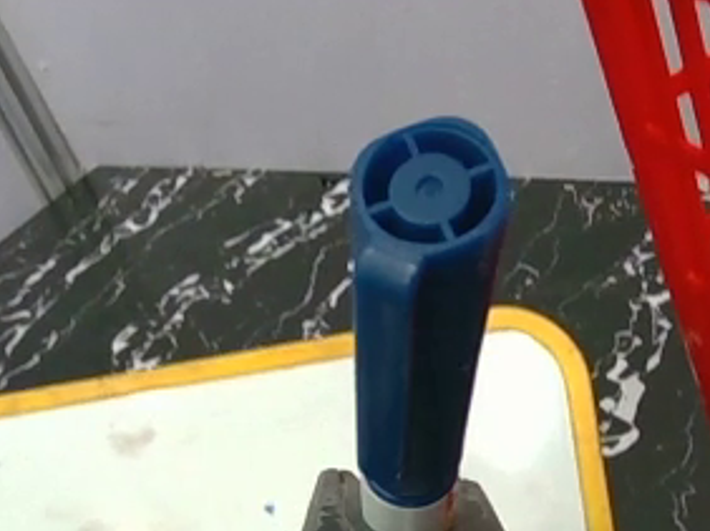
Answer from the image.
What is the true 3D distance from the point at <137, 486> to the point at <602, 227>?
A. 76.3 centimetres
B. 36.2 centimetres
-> B.
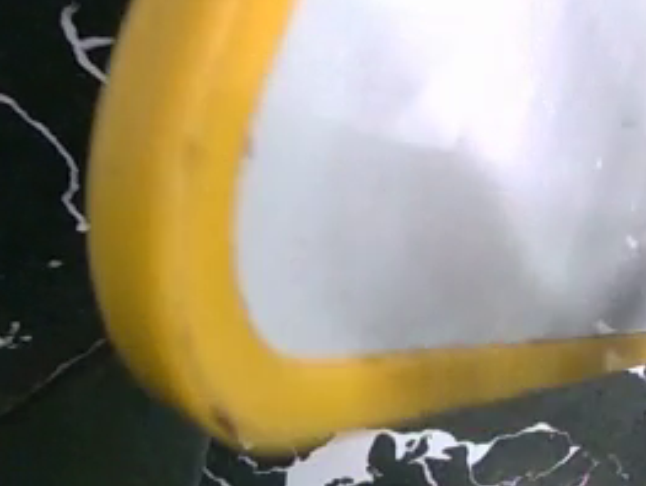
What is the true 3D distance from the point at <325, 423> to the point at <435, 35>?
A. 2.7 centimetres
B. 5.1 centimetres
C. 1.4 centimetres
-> A.
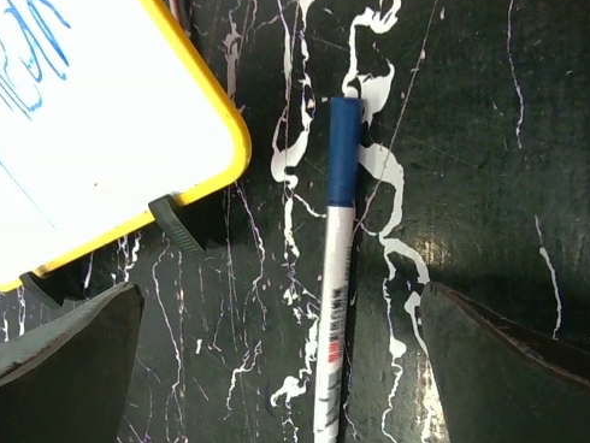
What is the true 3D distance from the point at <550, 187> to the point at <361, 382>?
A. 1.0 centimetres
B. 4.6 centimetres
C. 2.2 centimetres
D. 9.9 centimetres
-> D.
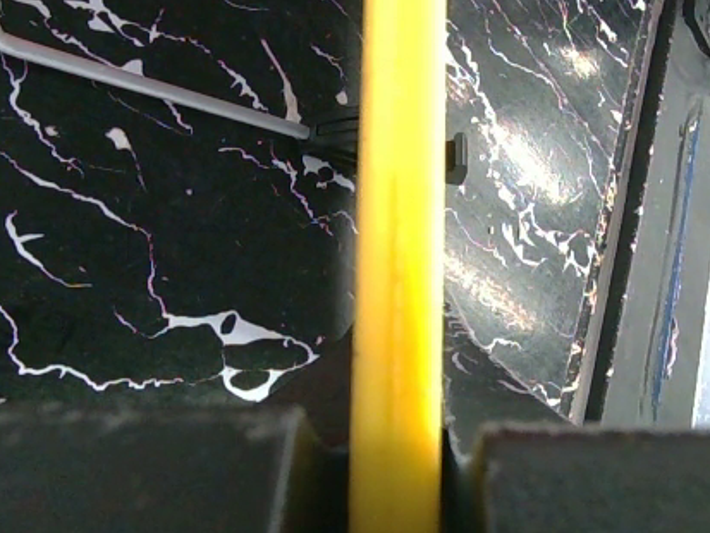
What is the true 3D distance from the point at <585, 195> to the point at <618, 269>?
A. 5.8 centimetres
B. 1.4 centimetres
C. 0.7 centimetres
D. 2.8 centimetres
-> A.
